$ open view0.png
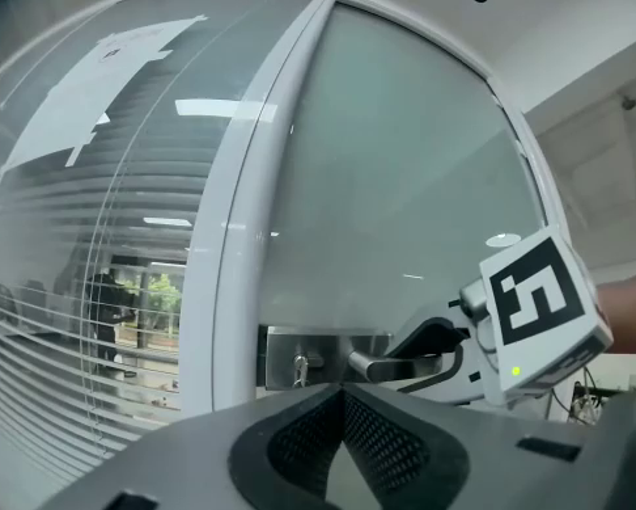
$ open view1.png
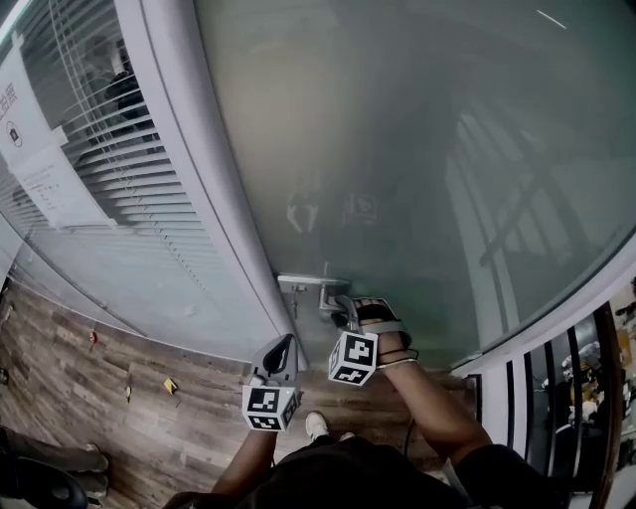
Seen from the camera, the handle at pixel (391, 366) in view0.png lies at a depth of 16.8 centimeters.
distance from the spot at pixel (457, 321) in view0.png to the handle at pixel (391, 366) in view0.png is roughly 8.0 centimeters
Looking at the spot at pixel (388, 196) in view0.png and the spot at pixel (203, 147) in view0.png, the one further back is the spot at pixel (388, 196) in view0.png.
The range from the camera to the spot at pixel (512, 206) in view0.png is 41.2 centimeters.
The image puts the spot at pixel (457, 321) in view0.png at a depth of 15.8 centimeters.
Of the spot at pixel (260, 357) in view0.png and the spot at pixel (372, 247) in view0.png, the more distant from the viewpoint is the spot at pixel (372, 247) in view0.png.
